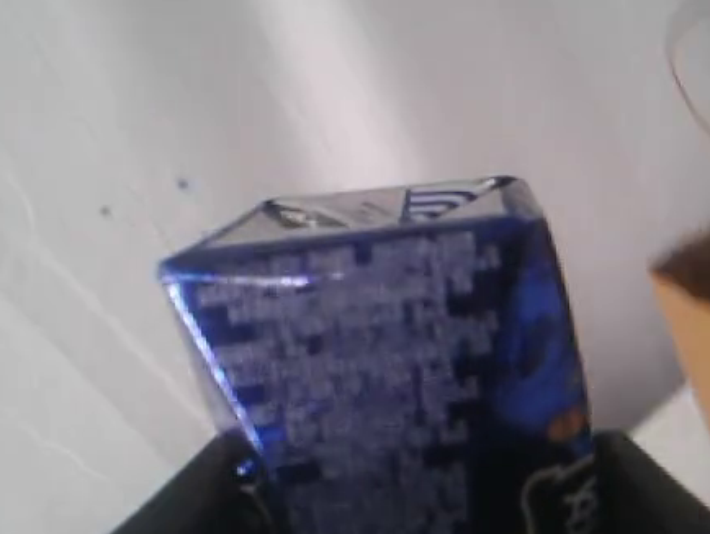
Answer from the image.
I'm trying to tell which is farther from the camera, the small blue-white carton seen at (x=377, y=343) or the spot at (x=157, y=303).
The spot at (x=157, y=303) is the more distant one.

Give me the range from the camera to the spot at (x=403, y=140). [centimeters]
I'd estimate 61.9 centimeters.

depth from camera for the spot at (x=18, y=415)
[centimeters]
Looks like 64.0 centimeters.

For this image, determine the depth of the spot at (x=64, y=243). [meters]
The camera is 0.615 meters from the spot at (x=64, y=243).

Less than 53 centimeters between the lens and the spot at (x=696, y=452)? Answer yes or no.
no

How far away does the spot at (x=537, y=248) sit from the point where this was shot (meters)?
0.085 meters.

